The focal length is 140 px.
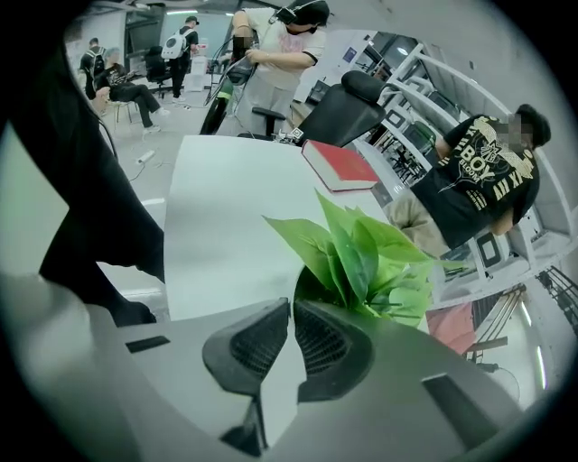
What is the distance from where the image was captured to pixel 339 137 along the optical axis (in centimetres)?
65.8

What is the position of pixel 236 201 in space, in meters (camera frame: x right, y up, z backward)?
(-0.098, 0.054, -0.232)

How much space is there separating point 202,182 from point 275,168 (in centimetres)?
17.0

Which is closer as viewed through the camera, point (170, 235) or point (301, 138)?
point (170, 235)

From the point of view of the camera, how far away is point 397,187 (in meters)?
1.237

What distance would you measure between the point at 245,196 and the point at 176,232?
0.436 ft

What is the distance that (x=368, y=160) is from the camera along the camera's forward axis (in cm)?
121.0

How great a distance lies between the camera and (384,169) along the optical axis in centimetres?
130.0

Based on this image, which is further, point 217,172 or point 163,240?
point 217,172

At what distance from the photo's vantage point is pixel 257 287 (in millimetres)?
183

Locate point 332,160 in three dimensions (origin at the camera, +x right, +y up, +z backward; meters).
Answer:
(0.119, 0.203, -0.352)

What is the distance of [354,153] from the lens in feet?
1.524

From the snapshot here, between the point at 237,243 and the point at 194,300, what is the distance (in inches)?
3.91

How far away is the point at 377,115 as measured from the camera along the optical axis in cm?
48.7

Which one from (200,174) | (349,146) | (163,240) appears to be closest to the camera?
(163,240)

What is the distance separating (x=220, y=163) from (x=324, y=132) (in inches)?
29.94

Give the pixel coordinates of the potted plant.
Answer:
[361,254]

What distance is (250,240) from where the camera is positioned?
211 millimetres
